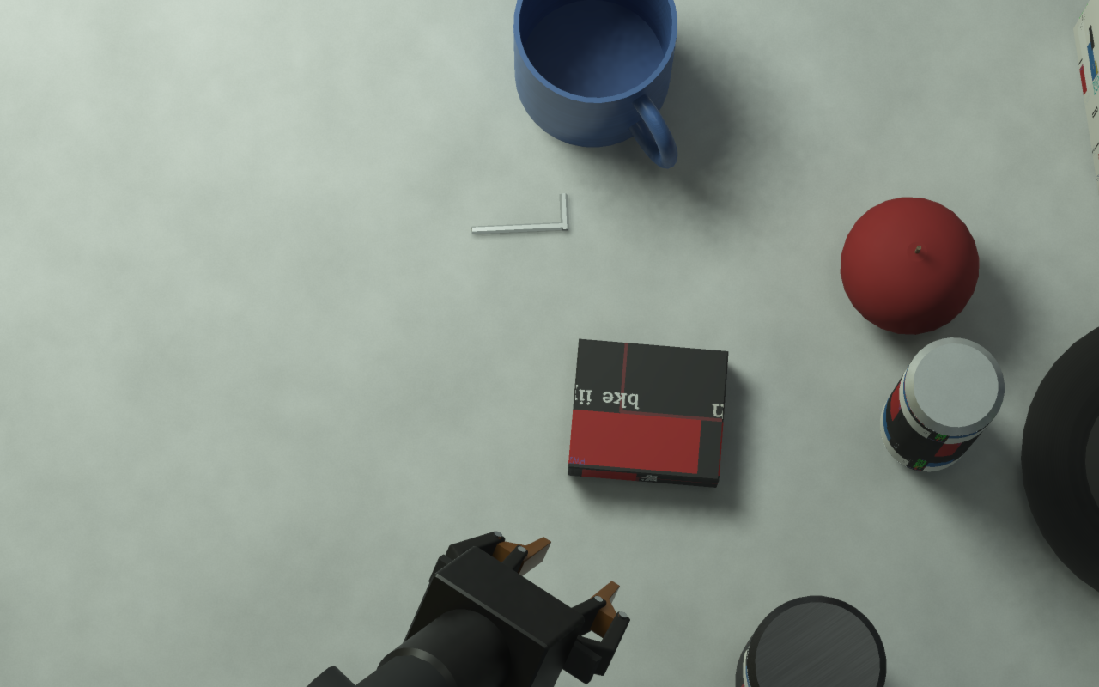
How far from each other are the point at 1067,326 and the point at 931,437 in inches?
6.58

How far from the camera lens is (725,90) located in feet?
6.103

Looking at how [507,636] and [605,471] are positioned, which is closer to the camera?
[507,636]

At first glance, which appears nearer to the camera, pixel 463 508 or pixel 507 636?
pixel 507 636

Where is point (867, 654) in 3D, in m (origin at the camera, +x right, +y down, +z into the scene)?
(0.168, 0.164, 1.688)

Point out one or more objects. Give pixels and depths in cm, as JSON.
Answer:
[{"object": "box", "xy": [648, 413], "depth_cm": 179.4}, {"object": "hex key", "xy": [530, 226], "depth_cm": 184.0}]

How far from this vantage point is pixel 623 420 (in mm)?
1794

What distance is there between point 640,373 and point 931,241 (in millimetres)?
179

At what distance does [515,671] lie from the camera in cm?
155.5

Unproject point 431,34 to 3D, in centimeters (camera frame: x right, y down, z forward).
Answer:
(-6.9, -18.0, 186.6)

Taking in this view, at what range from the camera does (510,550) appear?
1.643 m

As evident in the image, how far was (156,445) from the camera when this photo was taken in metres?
1.819

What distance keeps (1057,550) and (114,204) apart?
0.574 meters

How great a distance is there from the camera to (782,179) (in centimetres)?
185.0

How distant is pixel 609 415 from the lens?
5.886 feet

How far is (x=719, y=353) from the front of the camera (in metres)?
1.801

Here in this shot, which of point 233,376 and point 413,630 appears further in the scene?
point 233,376

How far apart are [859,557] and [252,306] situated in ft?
1.231
